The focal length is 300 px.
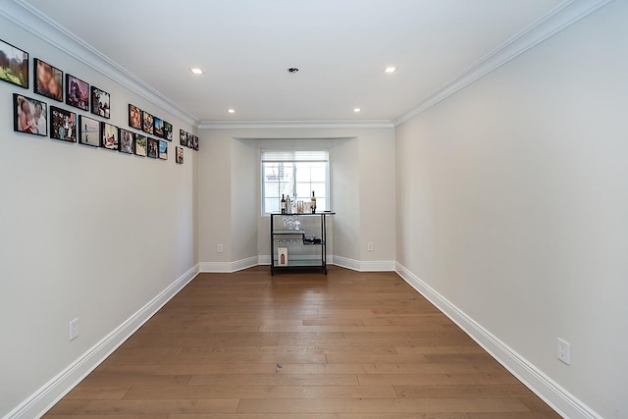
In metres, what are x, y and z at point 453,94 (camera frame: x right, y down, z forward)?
(1.39, -1.14, 2.98)

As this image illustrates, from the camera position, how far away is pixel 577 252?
168cm

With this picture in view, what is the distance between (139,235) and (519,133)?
11.0ft

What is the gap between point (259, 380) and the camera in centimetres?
208

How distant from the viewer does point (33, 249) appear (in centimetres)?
176

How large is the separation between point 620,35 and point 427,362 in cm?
226

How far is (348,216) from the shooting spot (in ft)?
16.4

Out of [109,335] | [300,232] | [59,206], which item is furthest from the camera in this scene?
[300,232]

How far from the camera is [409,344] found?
2.55 meters

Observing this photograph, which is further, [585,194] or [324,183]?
[324,183]

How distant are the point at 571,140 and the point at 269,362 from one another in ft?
8.04

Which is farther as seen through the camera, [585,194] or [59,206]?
[59,206]

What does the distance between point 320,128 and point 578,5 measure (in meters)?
3.31

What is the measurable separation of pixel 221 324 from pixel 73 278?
4.38 feet

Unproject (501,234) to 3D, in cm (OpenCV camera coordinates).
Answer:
(144, 19, 230)

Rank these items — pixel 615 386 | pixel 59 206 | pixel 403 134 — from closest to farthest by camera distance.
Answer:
pixel 615 386
pixel 59 206
pixel 403 134

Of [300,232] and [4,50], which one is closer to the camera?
[4,50]

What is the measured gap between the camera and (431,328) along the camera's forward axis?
2.86m

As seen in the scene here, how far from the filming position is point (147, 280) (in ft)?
10.2

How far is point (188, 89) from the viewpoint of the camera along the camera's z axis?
124 inches

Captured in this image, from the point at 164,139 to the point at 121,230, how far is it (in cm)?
134

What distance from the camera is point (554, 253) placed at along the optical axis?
6.00ft

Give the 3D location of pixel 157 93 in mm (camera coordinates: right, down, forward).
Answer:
(-1676, -1240, 3219)
